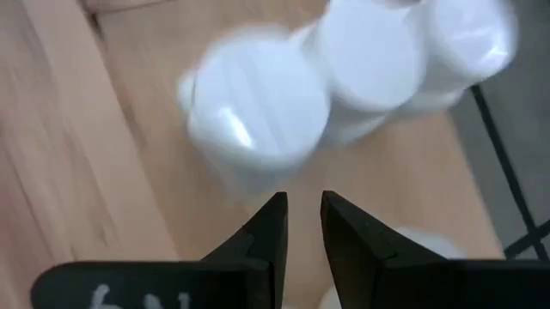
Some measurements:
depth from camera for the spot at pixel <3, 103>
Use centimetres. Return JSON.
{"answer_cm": 24.6}
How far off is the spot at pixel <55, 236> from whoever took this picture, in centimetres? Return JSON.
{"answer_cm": 24.7}
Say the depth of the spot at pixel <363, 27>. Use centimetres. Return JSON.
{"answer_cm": 8.8}
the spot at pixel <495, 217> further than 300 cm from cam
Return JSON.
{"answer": false}
